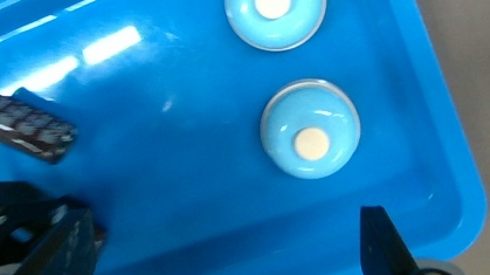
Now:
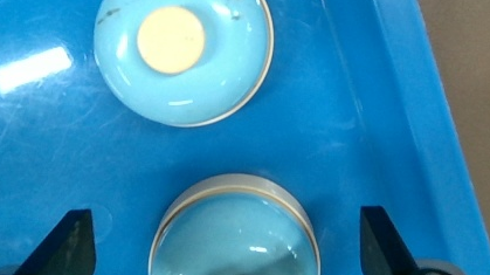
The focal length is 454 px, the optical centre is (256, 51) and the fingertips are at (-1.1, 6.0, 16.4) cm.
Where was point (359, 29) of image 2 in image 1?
out of view
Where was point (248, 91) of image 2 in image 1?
[312, 29]
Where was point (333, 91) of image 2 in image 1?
[362, 28]
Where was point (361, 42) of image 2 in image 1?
out of view
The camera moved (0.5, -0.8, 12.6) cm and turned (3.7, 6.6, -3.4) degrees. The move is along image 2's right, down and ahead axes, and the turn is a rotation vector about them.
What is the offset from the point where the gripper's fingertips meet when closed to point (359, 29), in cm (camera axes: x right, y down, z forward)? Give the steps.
Match in image 1: out of view, so can't triangulate
Depth by eye ≈ 15.7 cm
Right of the camera = (x − centre x) × depth ÷ focal length = (359 − 256) × 15.7 ÷ 454 = 3.6 cm
Down from the camera = (y − centre y) × depth ÷ focal length = (29 − 51) × 15.7 ÷ 454 = -0.8 cm
From the fingertips = (right, down, depth) − fingertips = (3.6, -0.8, 15.7) − (-1.1, 6.0, 16.4) = (4.7, -6.8, -0.7) cm
Between the fingers? no
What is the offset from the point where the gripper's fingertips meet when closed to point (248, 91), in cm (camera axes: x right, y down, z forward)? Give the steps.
Match in image 1: (312, 29)
Lens distortion: small
With the camera's turn undone = (312, 29) rotated by (-3.7, -6.6, 3.4) degrees = (260, 60)
Disparity in y = 60 − 91 = -31 px
Pixels from centre = 60 − 51 = 9 px
Depth = (focal length × move down − pixels from centre × move ahead) ÷ disparity = (454 × (-0.8) − 9 × 12.6) ÷ (-31) = (-363.2 − 113.4) ÷ (-31) = -476.6 ÷ (-31) = 15.4 cm
Right of the camera = (x − centre x) × depth ÷ focal length = (248 − 256) × 15.4 ÷ 454 = -0.3 cm
Down from the camera = (y − centre y) × depth ÷ focal length = (91 − 51) × 15.4 ÷ 454 = 1.4 cm
From the fingertips = (right, down, depth) − fingertips = (-0.3, 1.4, 15.4) − (-1.1, 6.0, 16.4) = (0.8, -4.6, -1.0) cm
Between the fingers? no
